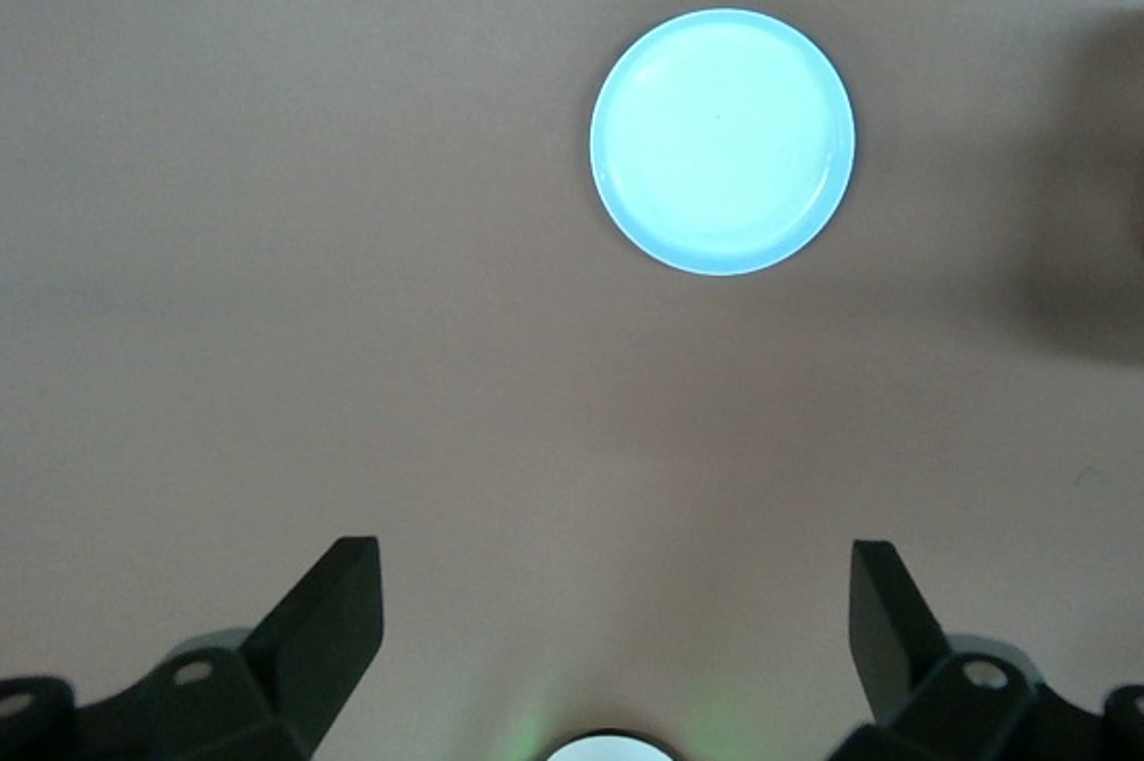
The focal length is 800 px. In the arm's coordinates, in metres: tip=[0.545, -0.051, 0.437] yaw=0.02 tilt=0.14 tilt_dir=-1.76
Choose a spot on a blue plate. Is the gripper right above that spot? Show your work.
Blue plate: at (725, 122)
Going straight down, the gripper lands at: (667, 236)
Error right in the picture ≈ 0.042 m
Error up in the picture ≈ 0.081 m
Picture right, in the arm's axes = (cos(yaw), sin(yaw)) = (cos(0.02), sin(0.02)) = (1.000, 0.020)
Picture up, in the arm's axes = (-sin(yaw), cos(yaw)) = (-0.020, 1.000)
Move = error right * picture right + error up * picture up = 0.042 * (1.000, 0.020) + 0.081 * (-0.020, 1.000) = (0.040, 0.082) m
New position = tip + move = (0.545, -0.051) + (0.040, 0.082) = (0.585, 0.031) m
Distance to move = sqrt(0.040^2 + 0.082^2) = 0.091 m
Lined up (within 0.02 m)? 0.091 >= 0.02, so no
